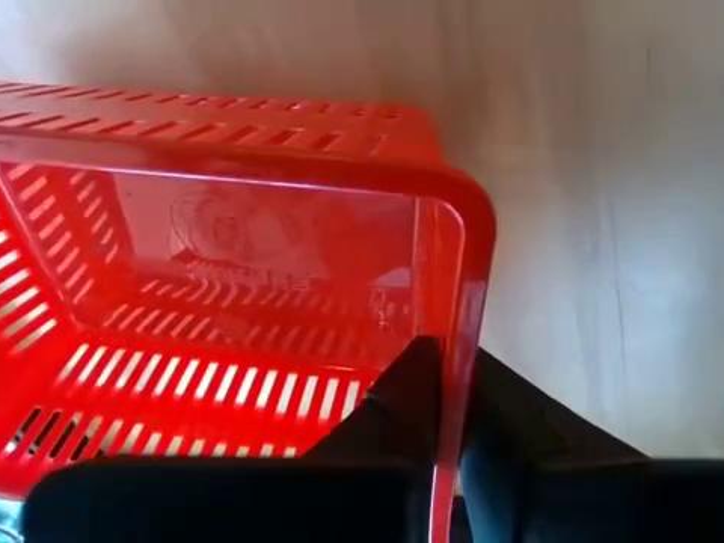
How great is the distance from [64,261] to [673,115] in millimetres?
181

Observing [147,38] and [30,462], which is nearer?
[147,38]

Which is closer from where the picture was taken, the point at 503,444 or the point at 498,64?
the point at 503,444

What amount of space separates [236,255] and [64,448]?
75 mm

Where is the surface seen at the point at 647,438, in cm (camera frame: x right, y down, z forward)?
(9.2, 5.4, 14.8)

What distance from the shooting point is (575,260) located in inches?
4.73

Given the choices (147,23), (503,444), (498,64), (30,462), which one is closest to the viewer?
(503,444)

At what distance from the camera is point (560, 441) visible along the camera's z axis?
0.059 m

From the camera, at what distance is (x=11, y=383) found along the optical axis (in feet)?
0.533

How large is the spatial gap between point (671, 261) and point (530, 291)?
35 millimetres

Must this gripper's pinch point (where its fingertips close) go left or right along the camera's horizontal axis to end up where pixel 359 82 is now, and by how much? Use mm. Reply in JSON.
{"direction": "left", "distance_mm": 20}

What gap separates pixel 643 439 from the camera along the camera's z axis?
148 mm

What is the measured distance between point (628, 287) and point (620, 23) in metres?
0.063

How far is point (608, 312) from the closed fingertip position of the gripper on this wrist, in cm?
5.1

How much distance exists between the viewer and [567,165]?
0.107m

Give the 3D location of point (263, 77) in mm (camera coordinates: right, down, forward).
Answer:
(-24, -47, 121)

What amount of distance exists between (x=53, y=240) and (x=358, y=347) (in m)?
0.105

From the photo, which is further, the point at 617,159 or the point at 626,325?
the point at 626,325

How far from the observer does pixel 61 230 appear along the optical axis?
0.165 m

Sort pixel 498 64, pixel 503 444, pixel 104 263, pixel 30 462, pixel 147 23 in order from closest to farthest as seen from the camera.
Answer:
pixel 503 444 < pixel 498 64 < pixel 147 23 < pixel 30 462 < pixel 104 263

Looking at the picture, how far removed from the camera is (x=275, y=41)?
11.5 centimetres

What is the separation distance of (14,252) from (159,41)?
0.087 metres

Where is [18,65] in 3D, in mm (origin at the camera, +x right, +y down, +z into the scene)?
(-95, -57, 145)

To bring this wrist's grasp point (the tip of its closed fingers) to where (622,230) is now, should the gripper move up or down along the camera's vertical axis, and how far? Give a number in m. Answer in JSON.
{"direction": "up", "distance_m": 0.030}

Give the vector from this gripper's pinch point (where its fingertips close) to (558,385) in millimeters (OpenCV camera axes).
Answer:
(41, 15, 39)

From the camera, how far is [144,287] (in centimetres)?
17.3

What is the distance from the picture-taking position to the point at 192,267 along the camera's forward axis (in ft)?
0.538
